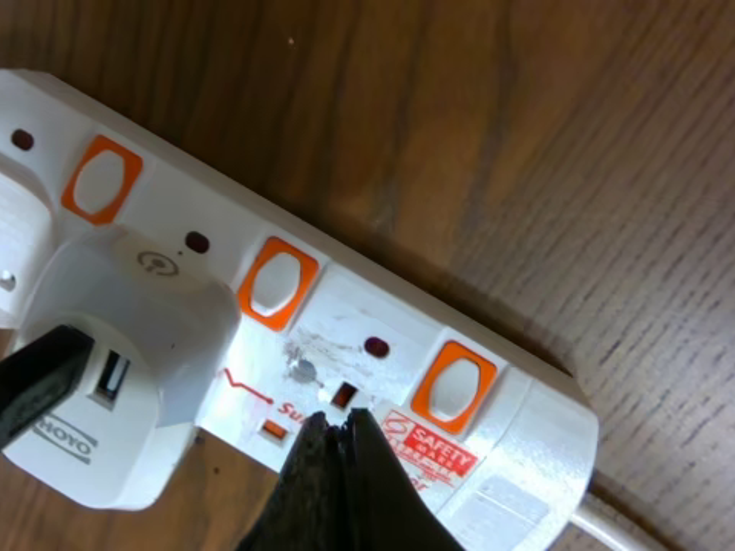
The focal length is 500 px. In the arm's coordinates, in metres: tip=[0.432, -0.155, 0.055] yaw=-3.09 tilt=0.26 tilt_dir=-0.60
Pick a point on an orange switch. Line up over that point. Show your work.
Orange switch: pixel (452, 392)
Where the gripper would land: (354, 364)
Error right in the image ≈ 0.026 m
Error up in the image ≈ -0.006 m
Image right, in the arm's axes = (cos(yaw), sin(yaw)) = (cos(-3.09), sin(-3.09)) = (-0.999, -0.052)
Image up, in the arm's axes = (-sin(yaw), cos(yaw)) = (0.052, -0.999)
Move = error right * image right + error up * image up = 0.026 * (-0.999, -0.052) + (-0.006) * (0.052, -0.999) = (-0.026, 0.005) m
Target = tip + move = (0.432, -0.155) + (-0.026, 0.005) = (0.406, -0.150) m
Length of the move = sqrt((-0.026)^2 + 0.005^2) = 0.026 m
Lined up to begin with (within 0.02 m)? 0.026 >= 0.02, so no
